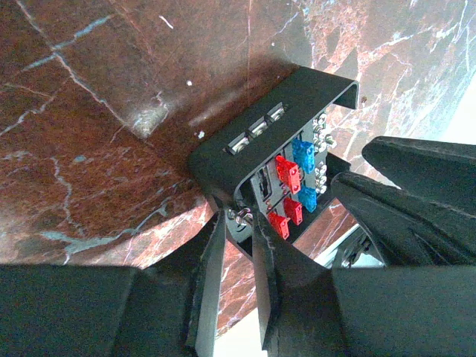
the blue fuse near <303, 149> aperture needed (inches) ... 0.4
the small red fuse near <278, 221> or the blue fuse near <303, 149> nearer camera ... blue fuse
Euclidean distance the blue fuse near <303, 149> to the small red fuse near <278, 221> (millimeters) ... 45
